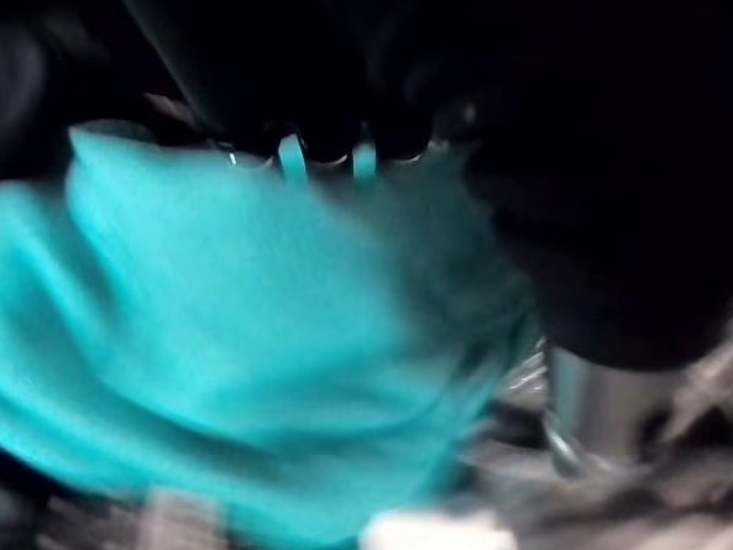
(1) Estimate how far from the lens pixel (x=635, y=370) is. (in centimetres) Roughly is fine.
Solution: 9 cm
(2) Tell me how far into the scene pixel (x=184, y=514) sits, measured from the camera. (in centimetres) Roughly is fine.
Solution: 12 cm
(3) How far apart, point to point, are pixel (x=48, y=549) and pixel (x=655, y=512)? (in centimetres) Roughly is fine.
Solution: 25 cm
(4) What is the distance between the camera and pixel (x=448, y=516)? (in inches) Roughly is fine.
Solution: 7 in
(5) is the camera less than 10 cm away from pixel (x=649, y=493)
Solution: No
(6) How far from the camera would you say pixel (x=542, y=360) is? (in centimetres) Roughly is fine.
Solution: 12 cm
